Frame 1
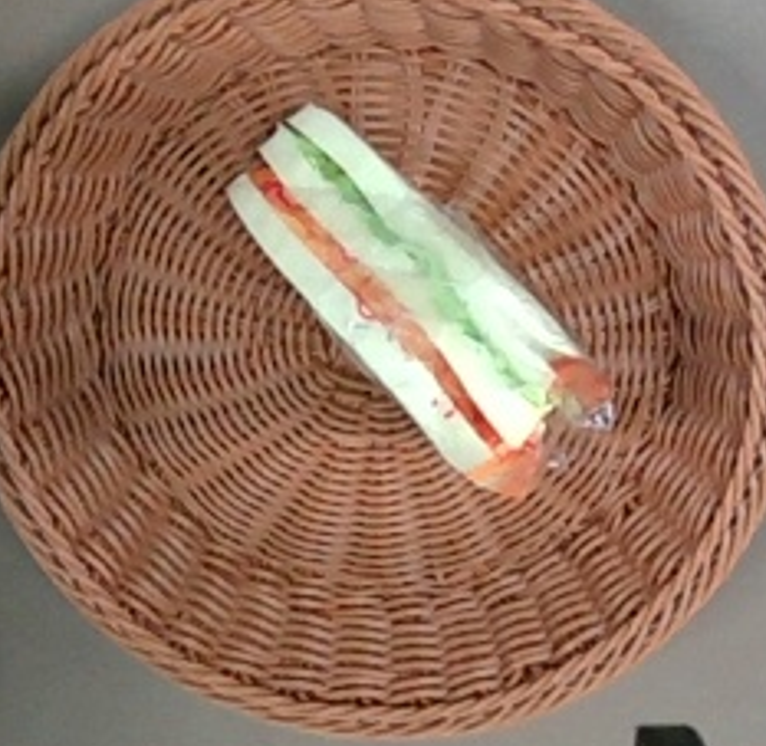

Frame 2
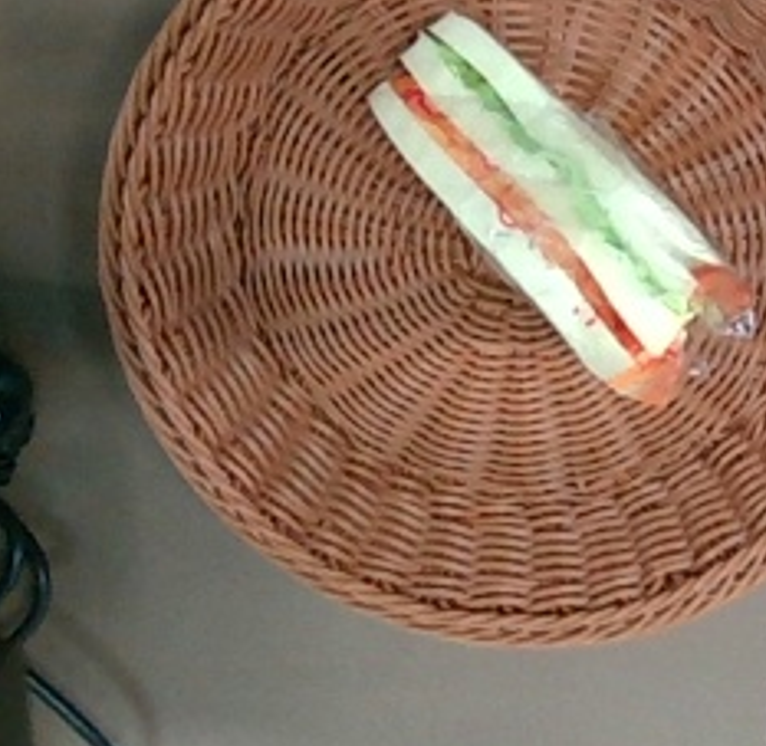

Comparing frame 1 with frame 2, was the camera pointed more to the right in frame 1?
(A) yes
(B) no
A
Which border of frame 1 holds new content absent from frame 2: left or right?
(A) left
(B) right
B
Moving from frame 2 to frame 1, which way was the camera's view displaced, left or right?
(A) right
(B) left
A
